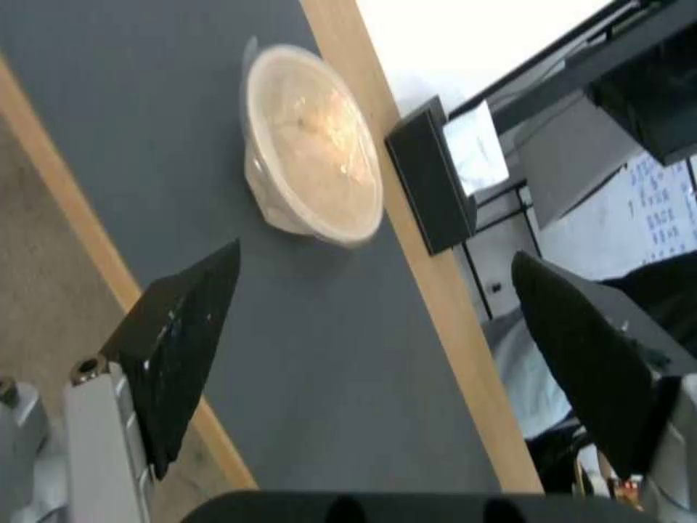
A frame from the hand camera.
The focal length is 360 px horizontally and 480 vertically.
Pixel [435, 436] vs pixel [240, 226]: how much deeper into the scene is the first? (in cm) 20.4 centimetres
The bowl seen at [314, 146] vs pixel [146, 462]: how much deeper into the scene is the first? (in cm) 31.4 centimetres
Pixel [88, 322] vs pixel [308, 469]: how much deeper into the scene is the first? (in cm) 57.6 centimetres
